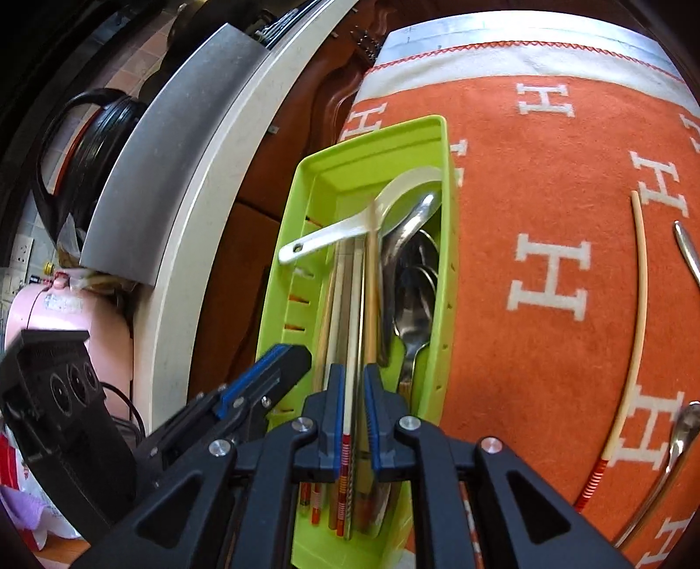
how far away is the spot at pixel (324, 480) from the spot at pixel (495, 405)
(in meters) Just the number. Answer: 0.099
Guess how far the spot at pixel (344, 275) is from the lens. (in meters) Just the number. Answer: 0.184
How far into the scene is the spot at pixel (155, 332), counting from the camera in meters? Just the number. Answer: 0.181
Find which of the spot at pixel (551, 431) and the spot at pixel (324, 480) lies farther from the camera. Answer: spot at pixel (551, 431)
